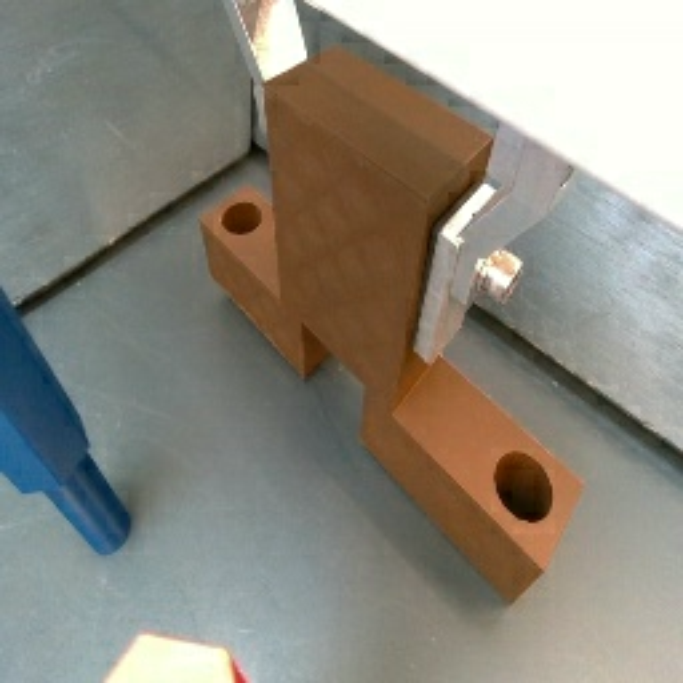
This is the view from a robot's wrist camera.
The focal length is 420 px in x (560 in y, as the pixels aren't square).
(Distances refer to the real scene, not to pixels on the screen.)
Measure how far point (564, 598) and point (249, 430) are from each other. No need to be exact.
0.13 m
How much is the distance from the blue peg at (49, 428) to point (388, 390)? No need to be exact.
0.11 m
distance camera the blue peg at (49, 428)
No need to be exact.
0.11 m
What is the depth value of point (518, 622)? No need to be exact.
0.15 m
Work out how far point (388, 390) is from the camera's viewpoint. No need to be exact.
0.16 m
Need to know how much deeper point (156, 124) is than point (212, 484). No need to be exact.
0.08 m
